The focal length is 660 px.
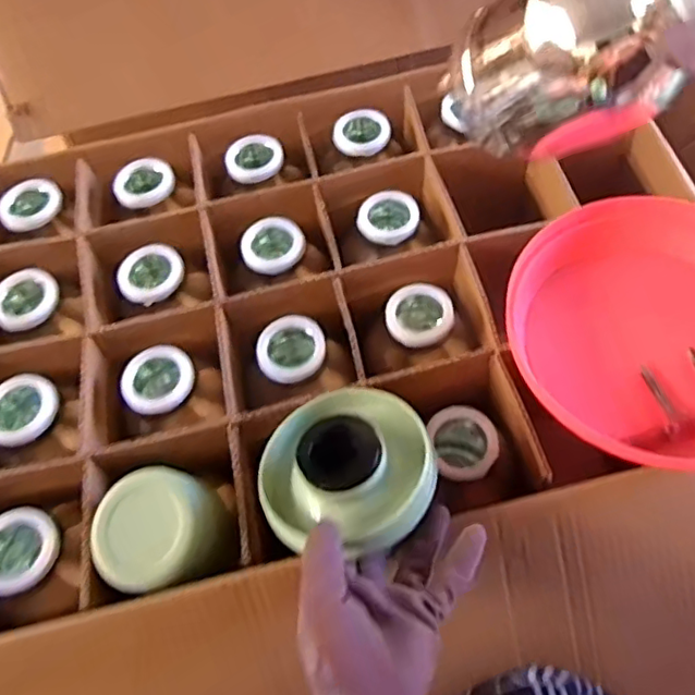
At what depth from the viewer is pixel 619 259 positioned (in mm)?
528

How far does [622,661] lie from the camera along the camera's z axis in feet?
1.69

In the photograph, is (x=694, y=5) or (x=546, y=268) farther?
(x=546, y=268)

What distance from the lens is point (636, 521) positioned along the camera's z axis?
0.49m

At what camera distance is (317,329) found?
572 millimetres

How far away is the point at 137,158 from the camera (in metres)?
0.70

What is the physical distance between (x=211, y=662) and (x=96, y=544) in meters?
0.29

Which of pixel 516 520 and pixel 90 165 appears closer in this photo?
pixel 516 520

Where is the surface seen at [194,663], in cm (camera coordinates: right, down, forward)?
(-15.5, 32.1, 69.0)

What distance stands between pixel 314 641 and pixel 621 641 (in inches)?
11.05

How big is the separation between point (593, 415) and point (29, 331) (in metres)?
0.51

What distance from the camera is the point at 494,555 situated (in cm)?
48.2

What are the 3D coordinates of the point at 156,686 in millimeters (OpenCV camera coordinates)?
(-182, 324, 652)

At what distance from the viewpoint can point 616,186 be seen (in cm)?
72.7

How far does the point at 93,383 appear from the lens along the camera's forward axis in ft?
1.88

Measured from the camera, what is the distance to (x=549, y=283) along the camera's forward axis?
20.57 inches

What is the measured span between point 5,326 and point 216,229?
0.21m

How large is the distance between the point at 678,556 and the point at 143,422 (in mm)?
448

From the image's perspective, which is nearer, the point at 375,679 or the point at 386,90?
the point at 375,679

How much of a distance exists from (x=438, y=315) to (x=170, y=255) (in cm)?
26.0

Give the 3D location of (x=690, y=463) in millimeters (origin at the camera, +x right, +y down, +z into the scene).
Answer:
(234, 79, 443)

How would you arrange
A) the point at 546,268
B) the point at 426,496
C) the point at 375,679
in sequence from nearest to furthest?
the point at 375,679
the point at 426,496
the point at 546,268

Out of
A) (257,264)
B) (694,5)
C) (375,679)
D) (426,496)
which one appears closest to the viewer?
(694,5)
